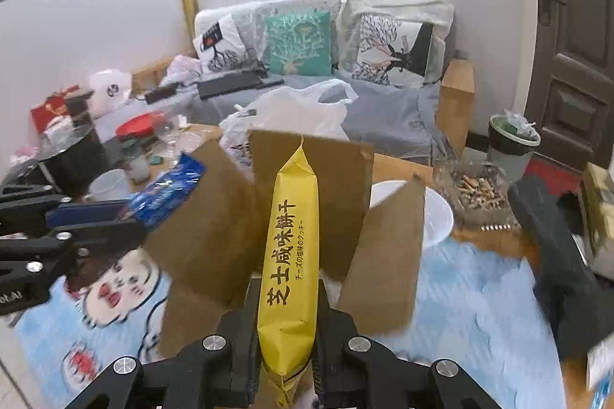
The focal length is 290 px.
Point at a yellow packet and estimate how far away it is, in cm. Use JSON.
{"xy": [286, 324], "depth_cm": 8.4}
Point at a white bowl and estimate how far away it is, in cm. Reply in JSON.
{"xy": [439, 215], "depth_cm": 38.2}
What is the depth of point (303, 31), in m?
1.363
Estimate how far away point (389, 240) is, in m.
0.209
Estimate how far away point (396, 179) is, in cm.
50.4
